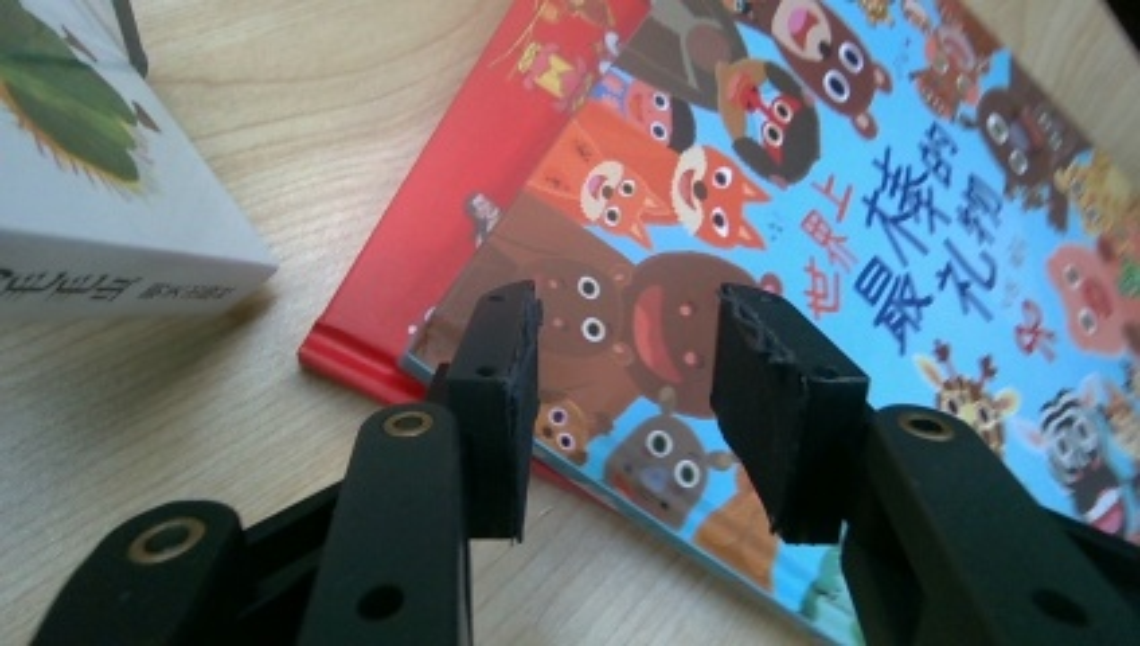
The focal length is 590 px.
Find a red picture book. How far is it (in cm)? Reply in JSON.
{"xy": [560, 36], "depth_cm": 16.4}
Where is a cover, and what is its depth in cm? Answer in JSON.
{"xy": [818, 152], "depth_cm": 18.4}
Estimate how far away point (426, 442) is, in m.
0.067
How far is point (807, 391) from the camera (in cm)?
7.3
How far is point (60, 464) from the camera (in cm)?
10.4
